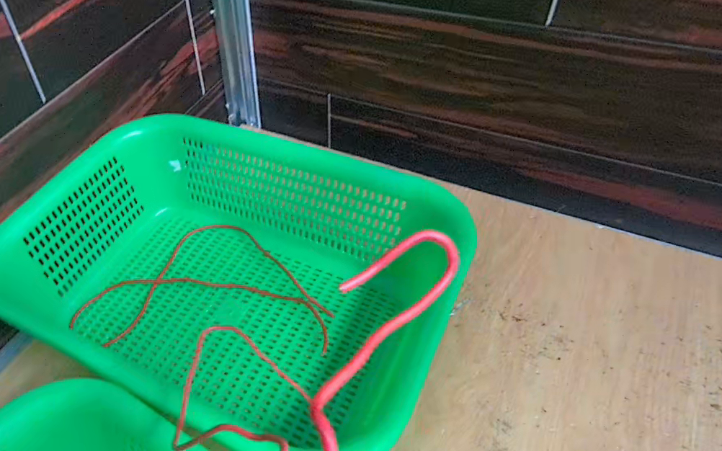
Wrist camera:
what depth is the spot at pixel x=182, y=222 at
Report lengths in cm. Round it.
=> It's roughly 52 cm from the lens.
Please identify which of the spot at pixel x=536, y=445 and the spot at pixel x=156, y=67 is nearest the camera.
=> Closer: the spot at pixel x=536, y=445
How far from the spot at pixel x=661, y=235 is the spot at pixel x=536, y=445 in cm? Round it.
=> About 32 cm.
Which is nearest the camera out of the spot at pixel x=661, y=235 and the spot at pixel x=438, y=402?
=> That would be the spot at pixel x=438, y=402.
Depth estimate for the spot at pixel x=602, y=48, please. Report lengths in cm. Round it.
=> Depth: 52 cm.
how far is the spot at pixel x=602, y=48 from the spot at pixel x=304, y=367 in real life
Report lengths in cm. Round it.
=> About 38 cm.
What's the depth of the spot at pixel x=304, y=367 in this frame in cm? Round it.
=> Around 40 cm.
